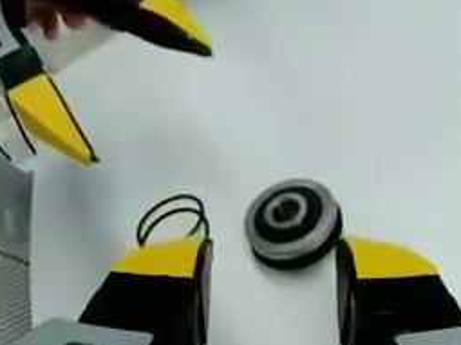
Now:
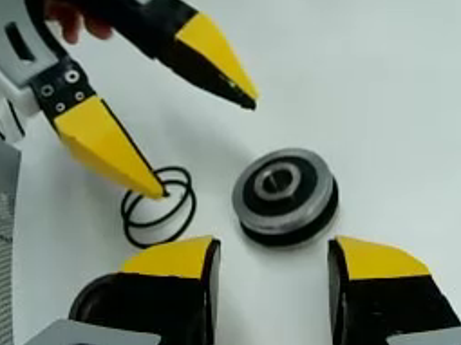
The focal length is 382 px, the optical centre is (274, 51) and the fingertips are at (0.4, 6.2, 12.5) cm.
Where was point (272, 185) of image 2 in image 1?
[280, 214]
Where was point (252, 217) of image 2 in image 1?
[262, 243]
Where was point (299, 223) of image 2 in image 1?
[306, 249]
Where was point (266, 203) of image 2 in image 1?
[276, 230]
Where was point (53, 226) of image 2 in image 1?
[72, 250]
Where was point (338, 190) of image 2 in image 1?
[341, 217]
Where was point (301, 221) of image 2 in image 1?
[308, 247]
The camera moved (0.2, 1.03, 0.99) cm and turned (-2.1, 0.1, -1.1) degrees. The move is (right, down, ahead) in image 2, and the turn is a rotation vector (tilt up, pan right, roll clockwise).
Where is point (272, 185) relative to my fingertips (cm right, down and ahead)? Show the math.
Same point in image 1: (280, 214)
Lens distortion: too large to triangulate
Depth by eye ~ 14.7 cm
Right of the camera ~ -0.1 cm
Down from the camera ~ 5.4 cm
Offset = (right, down, depth) - fingertips = (-0.1, 5.4, 14.7) - (0.4, 6.2, 12.5) = (-0.5, -0.8, 2.2) cm
Between the fingers? no
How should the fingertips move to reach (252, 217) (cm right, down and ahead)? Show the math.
Same point in image 1: (262, 243)
Lens distortion: too large to triangulate
Depth by eye ~ 13.7 cm
Right of the camera ~ -0.8 cm
Down from the camera ~ 6.4 cm
Offset = (right, down, depth) - fingertips = (-0.8, 6.4, 13.7) - (0.4, 6.2, 12.5) = (-1.2, 0.2, 1.2) cm
Between the fingers? maybe
